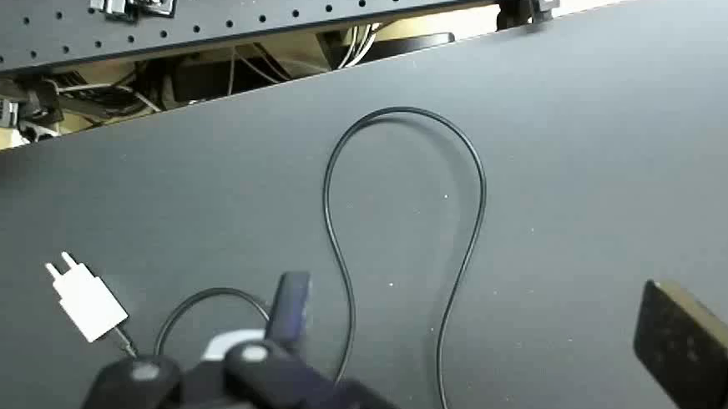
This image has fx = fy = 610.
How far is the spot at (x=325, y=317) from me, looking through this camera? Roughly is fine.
I'd say 59 cm.

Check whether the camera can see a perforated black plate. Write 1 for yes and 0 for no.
1

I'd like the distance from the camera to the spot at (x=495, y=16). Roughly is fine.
Its depth is about 63 cm.

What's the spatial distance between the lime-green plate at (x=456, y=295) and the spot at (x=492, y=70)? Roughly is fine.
I can't see the lime-green plate here.

